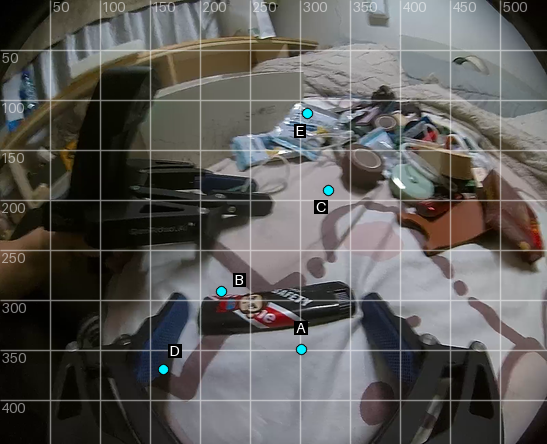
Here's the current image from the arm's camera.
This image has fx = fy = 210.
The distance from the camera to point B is 11.7 cm.
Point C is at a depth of 18.8 cm.
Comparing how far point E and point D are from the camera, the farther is point E.
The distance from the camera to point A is 8.7 cm.
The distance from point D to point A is 7.2 cm.
